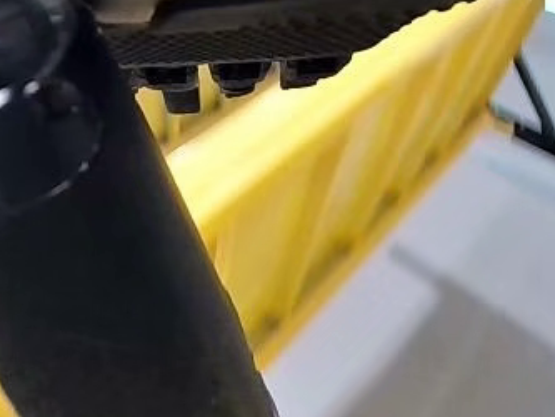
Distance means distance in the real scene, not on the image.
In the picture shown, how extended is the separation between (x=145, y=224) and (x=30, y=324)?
1.7 centimetres

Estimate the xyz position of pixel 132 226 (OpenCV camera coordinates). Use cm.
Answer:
(-1.6, 0.2, 5.4)

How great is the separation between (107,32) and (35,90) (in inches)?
0.63

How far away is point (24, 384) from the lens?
56mm

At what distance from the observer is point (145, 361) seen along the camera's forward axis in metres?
0.059

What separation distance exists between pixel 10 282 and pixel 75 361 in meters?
0.012

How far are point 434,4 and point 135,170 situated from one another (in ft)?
0.129

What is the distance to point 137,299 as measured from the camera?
0.056m

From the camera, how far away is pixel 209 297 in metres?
0.066

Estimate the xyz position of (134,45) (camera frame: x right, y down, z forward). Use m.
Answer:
(-0.018, -0.021, 0.061)

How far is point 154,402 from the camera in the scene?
6.2cm

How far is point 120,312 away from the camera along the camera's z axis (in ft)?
0.182

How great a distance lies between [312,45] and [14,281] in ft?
0.154

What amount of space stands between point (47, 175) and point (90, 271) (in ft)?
0.038

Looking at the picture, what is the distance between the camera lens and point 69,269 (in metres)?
0.051

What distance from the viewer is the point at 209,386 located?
0.067 metres

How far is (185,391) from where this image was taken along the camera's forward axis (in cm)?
6.4

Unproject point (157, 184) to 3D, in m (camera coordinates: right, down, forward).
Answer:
(-0.014, -0.003, 0.058)
